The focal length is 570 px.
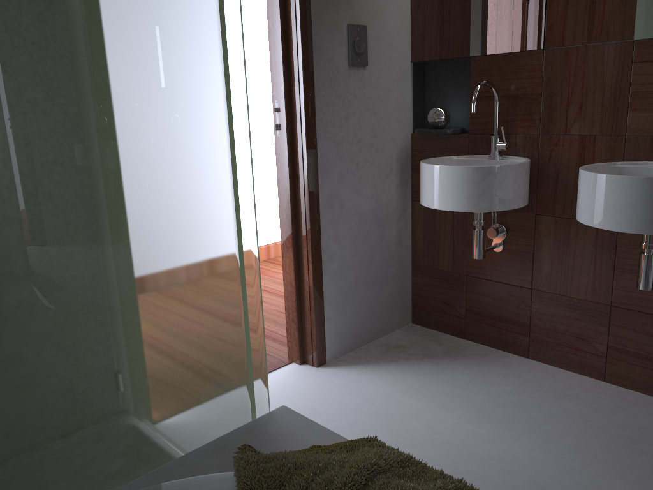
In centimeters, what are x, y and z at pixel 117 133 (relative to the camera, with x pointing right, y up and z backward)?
(-34, 18, -93)

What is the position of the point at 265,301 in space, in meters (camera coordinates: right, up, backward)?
(-0.35, -0.33, -3.29)

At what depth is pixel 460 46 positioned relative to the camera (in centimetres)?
238

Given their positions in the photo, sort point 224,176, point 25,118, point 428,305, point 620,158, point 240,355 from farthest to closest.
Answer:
point 428,305
point 620,158
point 240,355
point 224,176
point 25,118

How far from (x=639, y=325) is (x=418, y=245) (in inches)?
40.1

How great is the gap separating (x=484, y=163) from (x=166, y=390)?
5.53 feet

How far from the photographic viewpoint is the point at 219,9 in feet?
3.38

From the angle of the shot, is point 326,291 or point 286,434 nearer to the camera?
point 286,434

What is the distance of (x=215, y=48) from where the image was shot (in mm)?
1036

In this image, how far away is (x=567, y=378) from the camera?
2.27 meters

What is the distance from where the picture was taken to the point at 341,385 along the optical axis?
2.29 metres

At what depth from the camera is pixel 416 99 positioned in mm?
2646

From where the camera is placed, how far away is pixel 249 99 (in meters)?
3.89

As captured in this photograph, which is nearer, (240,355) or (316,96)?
(240,355)

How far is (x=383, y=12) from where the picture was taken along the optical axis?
241 cm

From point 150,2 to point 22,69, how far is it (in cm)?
24

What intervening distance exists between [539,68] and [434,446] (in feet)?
4.74

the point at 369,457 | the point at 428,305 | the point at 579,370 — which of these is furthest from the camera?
the point at 428,305

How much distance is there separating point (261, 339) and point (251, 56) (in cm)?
305

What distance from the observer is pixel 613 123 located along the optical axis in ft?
6.60

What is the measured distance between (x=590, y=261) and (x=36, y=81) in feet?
6.51

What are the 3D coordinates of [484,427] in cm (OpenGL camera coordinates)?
(55, -63, -195)

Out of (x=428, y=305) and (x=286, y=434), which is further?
(x=428, y=305)
